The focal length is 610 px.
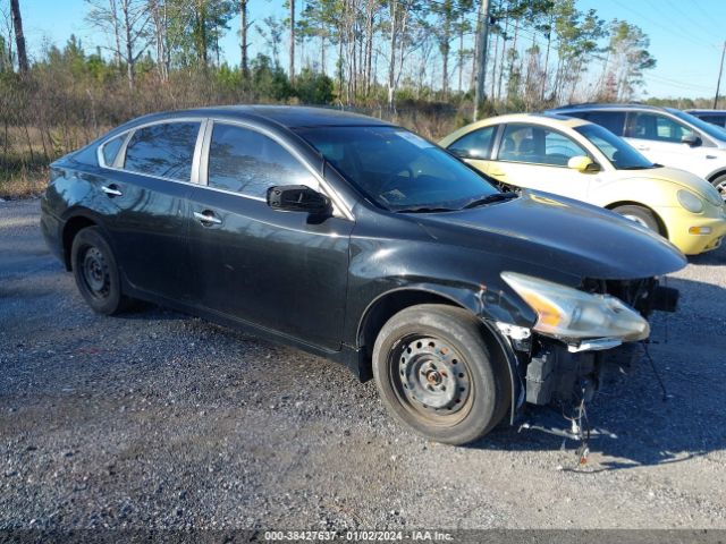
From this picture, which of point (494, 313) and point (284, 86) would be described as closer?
point (494, 313)

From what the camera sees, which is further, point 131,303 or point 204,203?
point 131,303

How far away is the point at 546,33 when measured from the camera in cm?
4422

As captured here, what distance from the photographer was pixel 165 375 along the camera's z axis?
3961 millimetres

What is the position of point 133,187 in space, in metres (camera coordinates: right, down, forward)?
(-1.67, -0.61, 4.45)

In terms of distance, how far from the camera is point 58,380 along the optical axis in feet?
12.7

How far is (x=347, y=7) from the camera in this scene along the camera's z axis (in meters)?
37.6

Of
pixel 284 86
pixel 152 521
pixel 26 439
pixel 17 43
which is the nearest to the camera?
pixel 152 521

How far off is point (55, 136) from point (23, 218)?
19.6 feet

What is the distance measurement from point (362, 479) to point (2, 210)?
29.4ft

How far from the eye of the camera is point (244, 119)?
404 centimetres

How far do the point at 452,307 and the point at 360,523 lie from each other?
1.12 metres

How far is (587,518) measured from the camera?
2658 millimetres

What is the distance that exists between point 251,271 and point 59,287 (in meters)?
2.94

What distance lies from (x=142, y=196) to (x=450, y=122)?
2410cm

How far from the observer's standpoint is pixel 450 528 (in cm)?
259

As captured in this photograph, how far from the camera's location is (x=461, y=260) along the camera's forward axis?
3047mm

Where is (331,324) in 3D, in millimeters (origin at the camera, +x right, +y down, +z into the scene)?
(-179, 302, 3510)

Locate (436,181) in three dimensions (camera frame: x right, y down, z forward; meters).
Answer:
(0.48, -0.59, 4.02)

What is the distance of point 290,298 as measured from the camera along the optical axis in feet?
12.0

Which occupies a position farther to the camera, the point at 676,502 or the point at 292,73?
the point at 292,73

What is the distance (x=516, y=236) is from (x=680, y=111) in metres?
8.31

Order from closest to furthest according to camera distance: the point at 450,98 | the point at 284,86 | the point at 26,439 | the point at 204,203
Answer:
the point at 26,439
the point at 204,203
the point at 284,86
the point at 450,98
